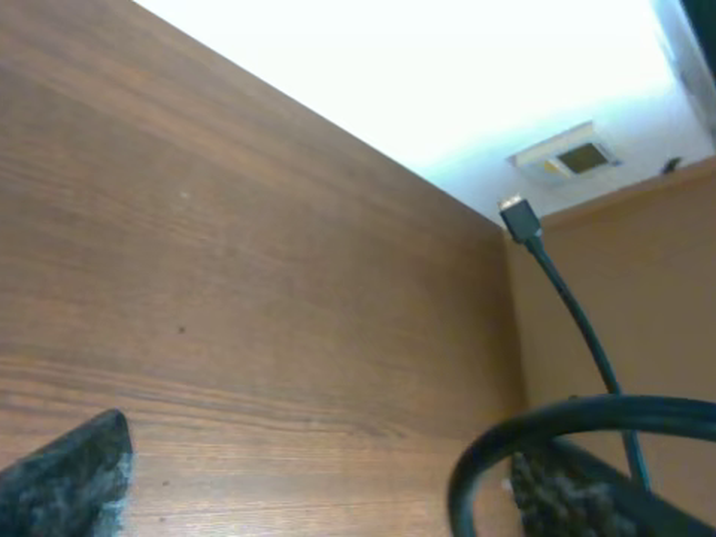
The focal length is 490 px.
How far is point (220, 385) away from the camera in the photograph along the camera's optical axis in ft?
1.47

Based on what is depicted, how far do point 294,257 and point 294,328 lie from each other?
0.281 feet

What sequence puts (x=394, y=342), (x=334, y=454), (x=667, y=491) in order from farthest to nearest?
(x=667, y=491)
(x=394, y=342)
(x=334, y=454)

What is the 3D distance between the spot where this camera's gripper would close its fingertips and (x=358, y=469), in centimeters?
49.5

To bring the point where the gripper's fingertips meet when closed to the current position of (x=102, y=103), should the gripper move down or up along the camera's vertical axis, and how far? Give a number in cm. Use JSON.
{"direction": "up", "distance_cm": 18.7}

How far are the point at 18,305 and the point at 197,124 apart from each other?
25.9 cm

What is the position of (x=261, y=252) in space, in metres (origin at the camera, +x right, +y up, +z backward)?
(-0.107, 0.017, -0.530)

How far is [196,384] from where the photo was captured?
0.43 m

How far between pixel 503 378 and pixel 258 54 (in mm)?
646

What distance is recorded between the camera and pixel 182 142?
0.49m

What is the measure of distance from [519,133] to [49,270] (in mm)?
640

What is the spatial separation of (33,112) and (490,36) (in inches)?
18.82

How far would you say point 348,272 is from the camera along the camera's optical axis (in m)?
0.63

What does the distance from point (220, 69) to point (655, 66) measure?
53.6 centimetres

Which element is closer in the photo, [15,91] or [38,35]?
[15,91]

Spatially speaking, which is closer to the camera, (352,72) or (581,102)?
(352,72)

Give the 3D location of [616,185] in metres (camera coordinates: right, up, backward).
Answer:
(0.454, 0.146, -0.875)

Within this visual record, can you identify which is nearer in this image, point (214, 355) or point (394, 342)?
point (214, 355)

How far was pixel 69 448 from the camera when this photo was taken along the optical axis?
0.236ft

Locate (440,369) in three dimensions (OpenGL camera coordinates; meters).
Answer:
(0.121, -0.148, -0.722)

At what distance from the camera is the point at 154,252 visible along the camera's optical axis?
0.43m

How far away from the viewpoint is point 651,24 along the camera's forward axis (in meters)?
0.56

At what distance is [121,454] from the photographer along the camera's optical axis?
0.09 m

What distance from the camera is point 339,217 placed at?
64.3 centimetres

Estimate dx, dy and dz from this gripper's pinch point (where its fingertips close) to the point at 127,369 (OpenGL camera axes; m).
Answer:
(-0.185, -0.050, -0.296)

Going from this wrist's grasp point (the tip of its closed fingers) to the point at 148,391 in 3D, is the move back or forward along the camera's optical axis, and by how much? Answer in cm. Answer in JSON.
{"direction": "forward", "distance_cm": 30.3}

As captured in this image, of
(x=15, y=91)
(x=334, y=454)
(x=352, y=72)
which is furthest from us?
(x=352, y=72)
